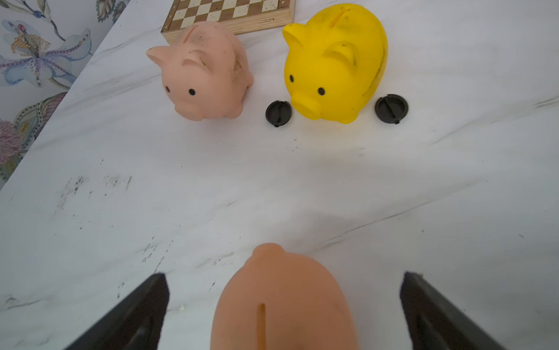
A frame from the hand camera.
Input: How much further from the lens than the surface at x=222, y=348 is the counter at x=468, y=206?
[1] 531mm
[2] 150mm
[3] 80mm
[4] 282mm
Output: 3
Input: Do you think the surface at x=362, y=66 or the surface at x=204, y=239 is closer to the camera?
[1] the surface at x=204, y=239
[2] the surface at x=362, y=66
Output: 2
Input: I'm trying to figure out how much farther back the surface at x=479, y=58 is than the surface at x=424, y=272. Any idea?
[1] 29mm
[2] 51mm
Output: 2
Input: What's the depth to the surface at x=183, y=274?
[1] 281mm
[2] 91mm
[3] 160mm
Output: 1
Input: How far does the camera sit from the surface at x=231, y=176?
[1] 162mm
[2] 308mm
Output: 2
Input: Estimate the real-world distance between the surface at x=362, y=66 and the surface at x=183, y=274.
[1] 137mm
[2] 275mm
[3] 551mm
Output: 2
